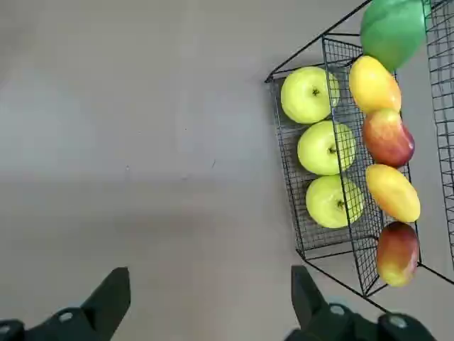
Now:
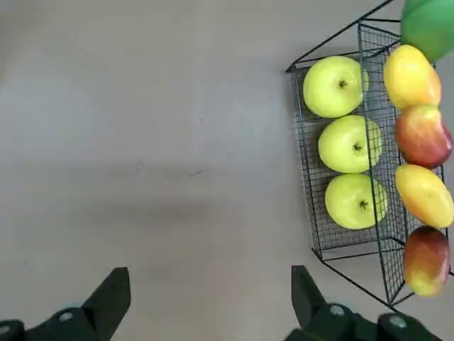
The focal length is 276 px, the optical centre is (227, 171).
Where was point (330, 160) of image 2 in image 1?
[309, 164]
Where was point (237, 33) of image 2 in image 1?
[218, 47]
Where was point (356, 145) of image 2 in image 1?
[331, 149]
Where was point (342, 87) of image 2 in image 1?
[315, 94]
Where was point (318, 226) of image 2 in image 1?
[301, 227]
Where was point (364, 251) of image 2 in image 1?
[345, 250]
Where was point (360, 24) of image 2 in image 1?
[323, 38]
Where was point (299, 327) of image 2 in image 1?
on the gripper
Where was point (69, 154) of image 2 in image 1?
[57, 166]
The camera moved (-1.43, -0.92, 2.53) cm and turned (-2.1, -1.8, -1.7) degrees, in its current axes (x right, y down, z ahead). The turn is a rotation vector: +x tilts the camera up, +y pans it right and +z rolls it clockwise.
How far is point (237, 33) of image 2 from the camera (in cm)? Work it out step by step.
Match in image 1: (218, 47)
Lens distortion: small
Without the rotation = (218, 47) rotated by (2.1, 1.8, 1.7) degrees = (230, 35)
Shift in x = 230 − 237 = -7 px, too small to triangulate
Estimated depth ≈ 55.8 cm
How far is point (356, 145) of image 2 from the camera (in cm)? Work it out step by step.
Match in image 1: (331, 149)
Lens distortion: small
Without the rotation = (331, 149) rotated by (2.1, 1.8, 1.7) degrees = (342, 142)
Shift in x = 342 − 356 = -14 px
Pixels from centre = 342 − 227 = 115 px
Depth = (focal length × move right − pixels from centre × move ahead) / shift = (276 × (-1.43) − 115 × 2.53) / (-14) = (-394.68 − 290.95) / (-14) = -685.63 / (-14) = 49.0 cm
